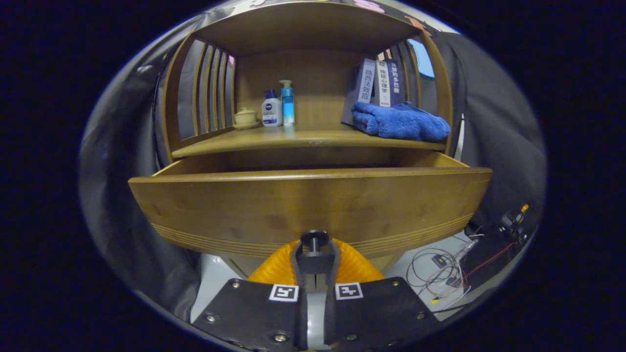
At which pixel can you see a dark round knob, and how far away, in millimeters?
(314,239), 130 millimeters

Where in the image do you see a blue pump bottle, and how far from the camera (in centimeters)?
(287, 102), 43.6 centimeters

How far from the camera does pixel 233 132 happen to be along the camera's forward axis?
1.279 ft

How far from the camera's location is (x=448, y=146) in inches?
9.26

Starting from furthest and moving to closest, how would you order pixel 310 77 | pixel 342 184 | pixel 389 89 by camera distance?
pixel 310 77, pixel 389 89, pixel 342 184

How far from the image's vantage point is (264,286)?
0.062 meters

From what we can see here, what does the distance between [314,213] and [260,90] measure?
564 millimetres

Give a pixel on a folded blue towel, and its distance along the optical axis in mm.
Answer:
[398, 122], 222 mm

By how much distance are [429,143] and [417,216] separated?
7.51 inches

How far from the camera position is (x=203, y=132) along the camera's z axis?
31.7cm

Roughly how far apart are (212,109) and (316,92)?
1.156 feet

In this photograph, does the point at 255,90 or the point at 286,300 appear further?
the point at 255,90

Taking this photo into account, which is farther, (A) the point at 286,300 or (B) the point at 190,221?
(B) the point at 190,221

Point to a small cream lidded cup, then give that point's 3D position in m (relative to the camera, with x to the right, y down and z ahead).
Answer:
[245, 117], at (-0.223, -0.230, 0.424)

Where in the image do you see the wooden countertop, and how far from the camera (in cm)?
(303, 139), 22.3 cm

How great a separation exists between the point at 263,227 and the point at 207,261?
86.9 cm

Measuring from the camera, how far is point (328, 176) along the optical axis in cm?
11.5

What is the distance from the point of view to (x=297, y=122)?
53.8 centimetres

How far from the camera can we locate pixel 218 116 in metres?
0.372

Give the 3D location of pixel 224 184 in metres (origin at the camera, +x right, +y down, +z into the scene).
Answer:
(-0.073, 0.002, 0.111)

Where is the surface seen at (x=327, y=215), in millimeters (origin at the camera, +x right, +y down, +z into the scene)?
(8, 31, 129)

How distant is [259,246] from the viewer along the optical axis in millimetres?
139
